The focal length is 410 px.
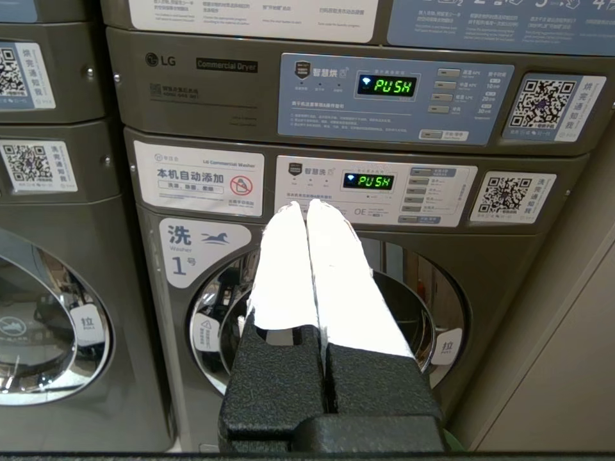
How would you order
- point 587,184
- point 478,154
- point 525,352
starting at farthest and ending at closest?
point 525,352 > point 587,184 > point 478,154

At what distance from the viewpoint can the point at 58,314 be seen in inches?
30.92

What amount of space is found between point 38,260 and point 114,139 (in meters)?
0.277

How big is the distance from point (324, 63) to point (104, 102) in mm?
322

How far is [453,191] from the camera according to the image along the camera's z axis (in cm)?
62.2

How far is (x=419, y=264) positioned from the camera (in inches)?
28.19

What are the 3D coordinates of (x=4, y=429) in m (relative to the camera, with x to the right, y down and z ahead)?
(-0.762, 0.501, 0.984)

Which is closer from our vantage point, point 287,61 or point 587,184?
point 287,61

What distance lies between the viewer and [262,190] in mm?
607

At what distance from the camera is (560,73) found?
1.754 ft

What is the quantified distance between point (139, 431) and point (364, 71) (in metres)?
1.020

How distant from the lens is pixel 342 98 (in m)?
0.529

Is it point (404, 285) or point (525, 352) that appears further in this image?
point (525, 352)

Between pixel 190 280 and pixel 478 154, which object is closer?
pixel 478 154

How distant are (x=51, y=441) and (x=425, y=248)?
3.458ft

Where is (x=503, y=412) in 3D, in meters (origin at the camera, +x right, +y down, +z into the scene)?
(0.430, 0.403, 0.960)

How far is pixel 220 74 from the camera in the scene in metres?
0.511

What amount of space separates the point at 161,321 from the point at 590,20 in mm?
796

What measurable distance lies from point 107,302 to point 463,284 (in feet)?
2.155

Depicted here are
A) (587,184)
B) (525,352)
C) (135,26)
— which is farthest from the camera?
(525,352)

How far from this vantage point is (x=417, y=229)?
65.9cm

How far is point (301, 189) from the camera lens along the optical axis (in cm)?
60.7

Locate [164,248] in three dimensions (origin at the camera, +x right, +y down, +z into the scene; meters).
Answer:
(-0.237, 0.029, 0.677)
